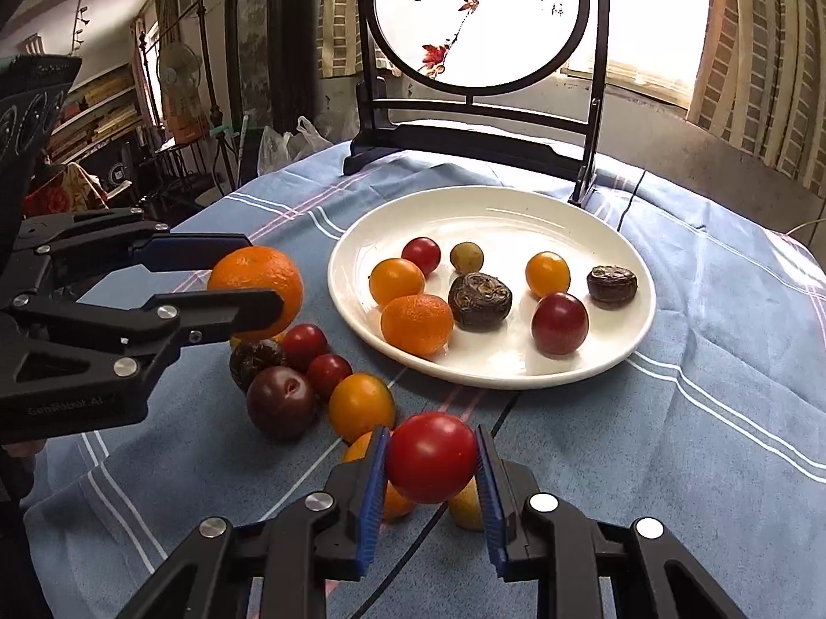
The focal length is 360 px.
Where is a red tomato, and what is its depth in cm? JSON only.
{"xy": [432, 458], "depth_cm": 10.1}
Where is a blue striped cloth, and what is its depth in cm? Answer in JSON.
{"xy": [720, 414], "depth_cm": 19.2}
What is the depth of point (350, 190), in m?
0.438
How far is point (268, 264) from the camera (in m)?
0.137
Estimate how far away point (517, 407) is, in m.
0.206
